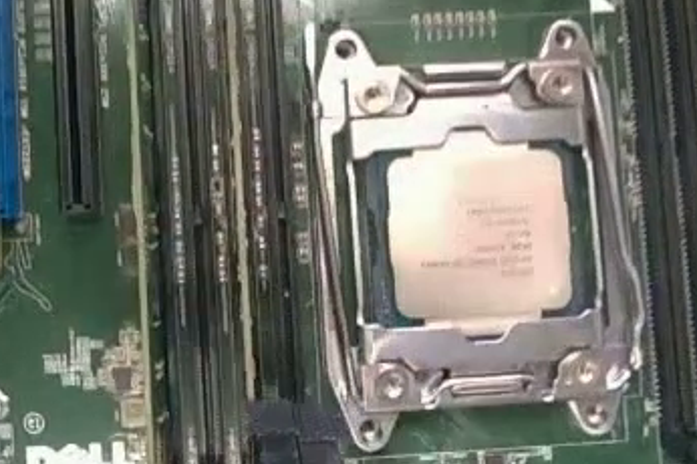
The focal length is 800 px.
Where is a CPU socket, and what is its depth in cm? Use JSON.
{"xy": [474, 251], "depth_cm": 19.1}
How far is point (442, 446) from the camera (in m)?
0.195
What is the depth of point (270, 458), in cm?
13.8
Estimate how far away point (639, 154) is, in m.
0.199
